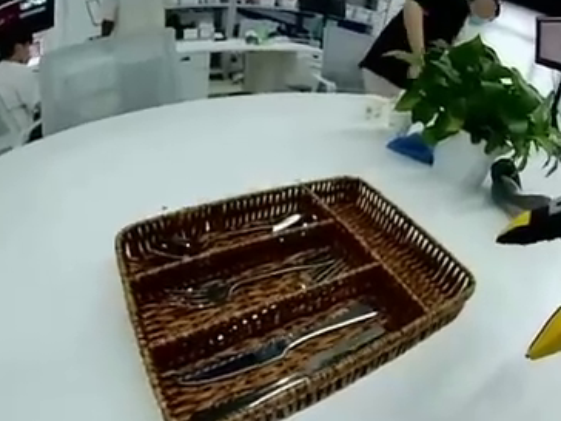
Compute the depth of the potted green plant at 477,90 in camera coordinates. 49.2 centimetres.
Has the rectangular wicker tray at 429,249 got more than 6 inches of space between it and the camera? Yes.
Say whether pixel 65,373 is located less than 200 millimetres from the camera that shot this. No.
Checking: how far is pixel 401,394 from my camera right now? 25.2 centimetres.
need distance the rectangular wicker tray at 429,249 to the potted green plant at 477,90 34.4 centimetres.
